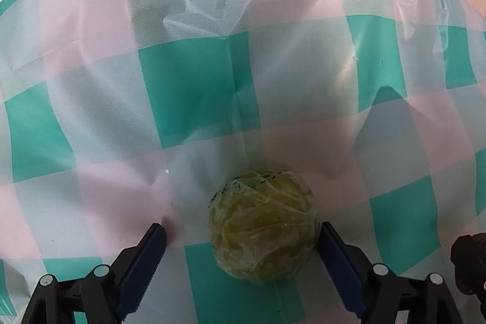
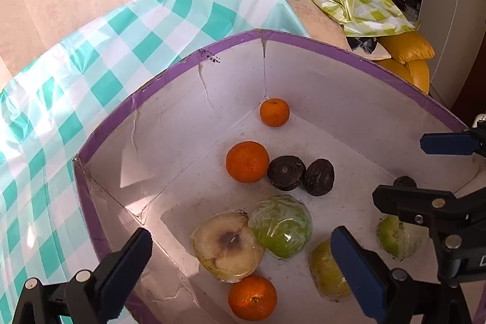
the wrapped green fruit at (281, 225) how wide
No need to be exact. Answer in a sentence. My estimate is 2in.
